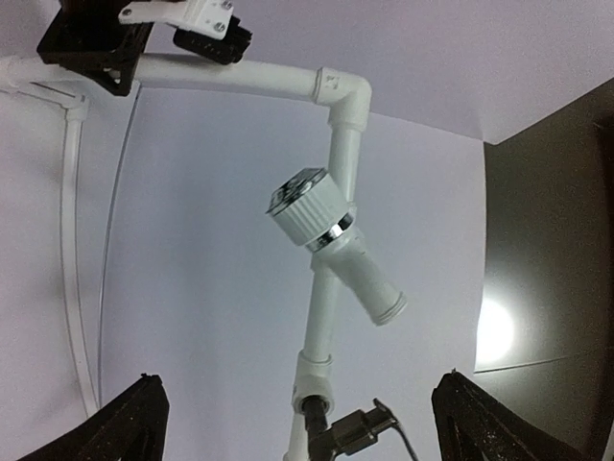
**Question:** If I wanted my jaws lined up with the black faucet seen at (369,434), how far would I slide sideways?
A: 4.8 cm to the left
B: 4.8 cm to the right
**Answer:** B

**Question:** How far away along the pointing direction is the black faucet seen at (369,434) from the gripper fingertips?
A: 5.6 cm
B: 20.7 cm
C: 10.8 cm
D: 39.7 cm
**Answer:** A

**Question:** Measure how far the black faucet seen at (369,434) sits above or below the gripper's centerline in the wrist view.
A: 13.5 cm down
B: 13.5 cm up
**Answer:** A

